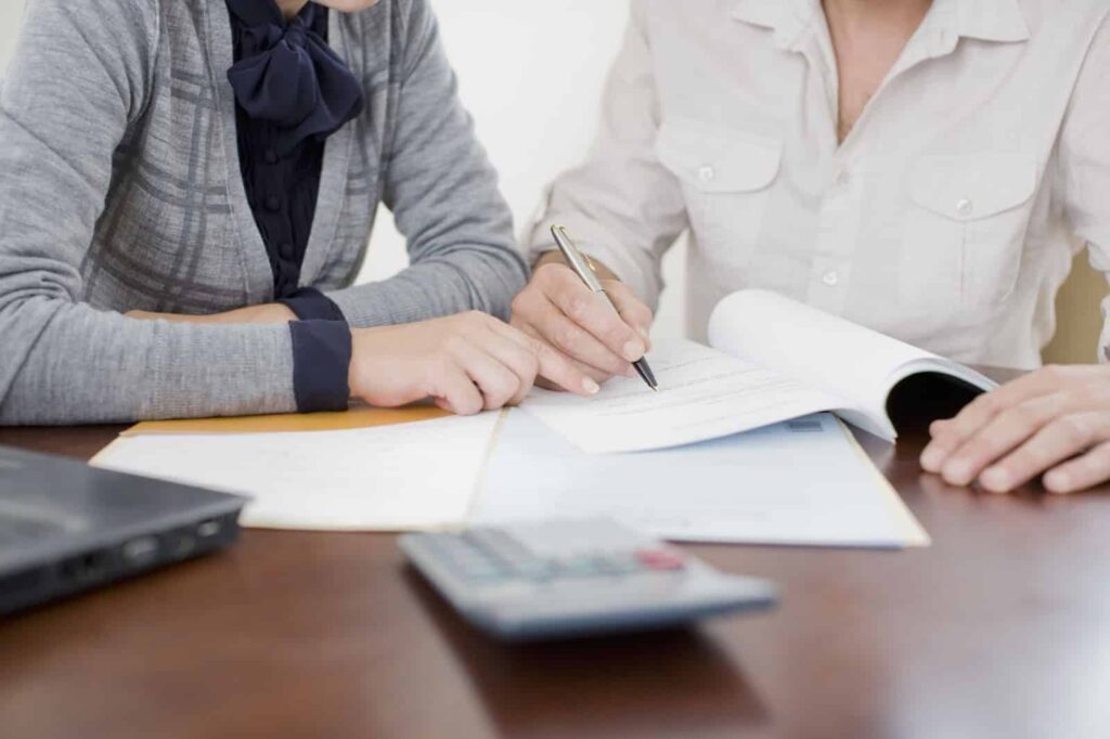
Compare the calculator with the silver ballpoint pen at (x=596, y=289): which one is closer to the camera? the calculator
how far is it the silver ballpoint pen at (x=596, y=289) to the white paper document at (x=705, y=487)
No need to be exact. 29cm
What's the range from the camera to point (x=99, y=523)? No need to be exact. 74cm
